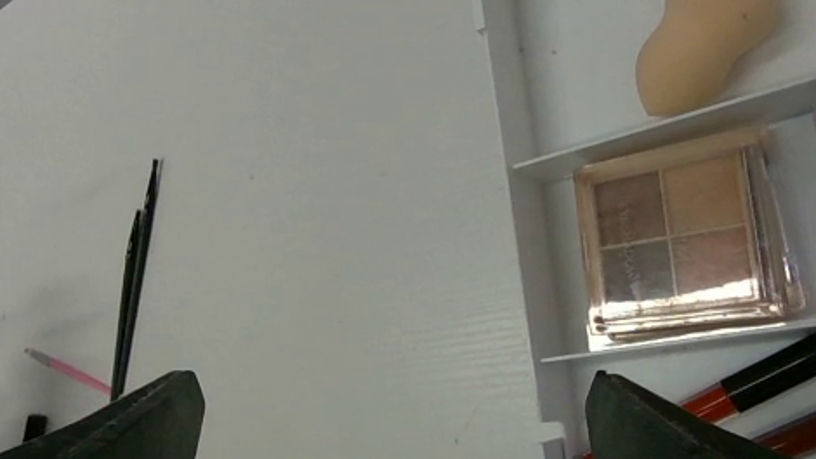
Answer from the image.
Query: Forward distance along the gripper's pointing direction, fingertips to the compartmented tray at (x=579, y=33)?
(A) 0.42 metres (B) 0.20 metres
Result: B
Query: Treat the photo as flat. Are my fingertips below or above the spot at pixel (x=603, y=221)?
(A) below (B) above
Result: A
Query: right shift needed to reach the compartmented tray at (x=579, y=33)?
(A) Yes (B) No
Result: A
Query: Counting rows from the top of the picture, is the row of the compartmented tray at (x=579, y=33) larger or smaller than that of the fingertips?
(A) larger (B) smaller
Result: B
